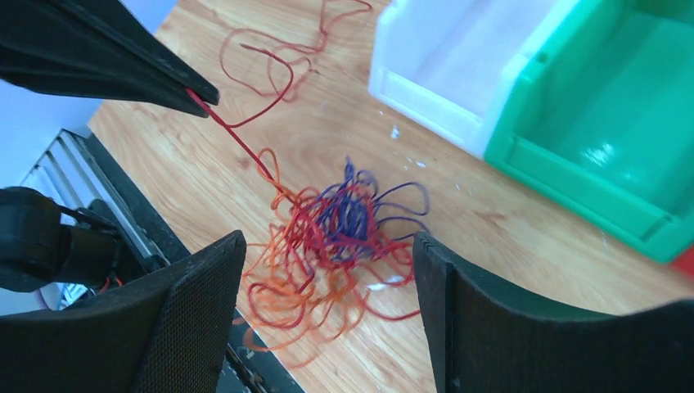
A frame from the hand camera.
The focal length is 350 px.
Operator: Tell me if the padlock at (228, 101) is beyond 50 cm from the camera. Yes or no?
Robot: no padlock visible
Operator: Where in the image do you see the green bin, and how far from the camera (in cm)?
Robot: (589, 124), 26 cm
